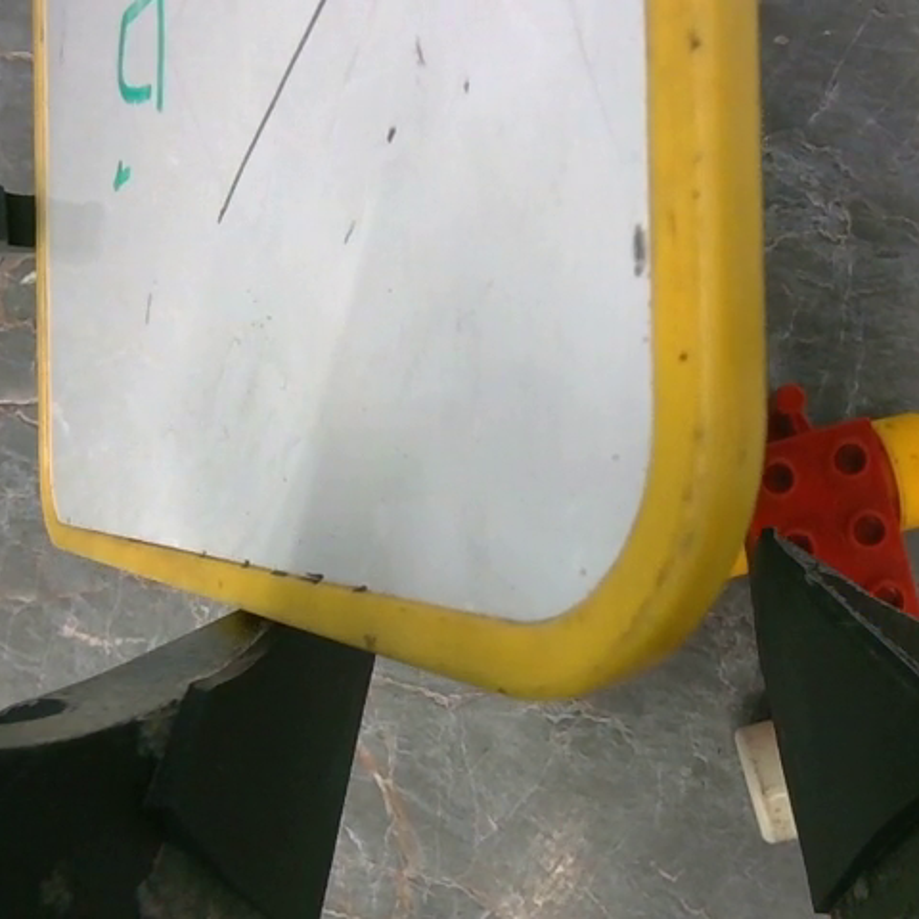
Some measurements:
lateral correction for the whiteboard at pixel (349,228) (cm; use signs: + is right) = -2.5
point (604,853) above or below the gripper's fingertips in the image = below
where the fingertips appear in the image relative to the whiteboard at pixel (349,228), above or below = below
